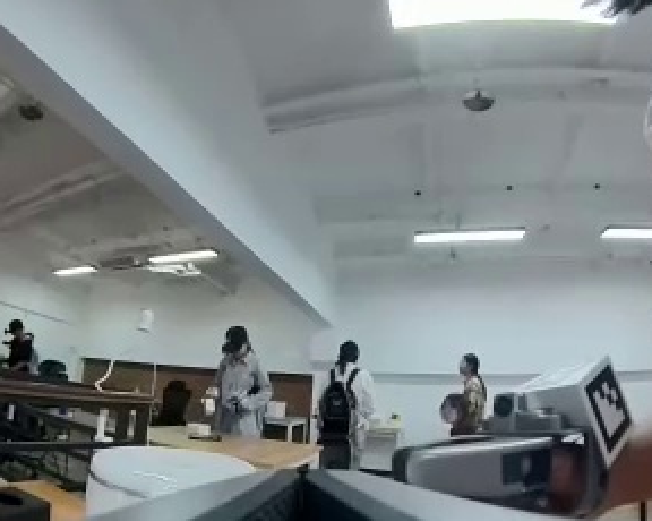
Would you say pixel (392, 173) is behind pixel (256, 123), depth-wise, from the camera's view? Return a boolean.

true

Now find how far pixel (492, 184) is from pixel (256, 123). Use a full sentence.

In the real scene, pixel (256, 123) and pixel (492, 184) are separated by 2.78 m, point to point.

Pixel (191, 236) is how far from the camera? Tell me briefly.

The photo places pixel (191, 236) at a depth of 5.25 m.

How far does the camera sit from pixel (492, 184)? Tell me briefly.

The camera is separated from pixel (492, 184) by 3.96 m.

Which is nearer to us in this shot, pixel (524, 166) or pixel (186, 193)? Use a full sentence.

Between pixel (524, 166) and pixel (186, 193), the lens is nearest to pixel (186, 193).

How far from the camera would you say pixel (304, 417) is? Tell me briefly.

The distance between the lens and pixel (304, 417) is 4.88 m.

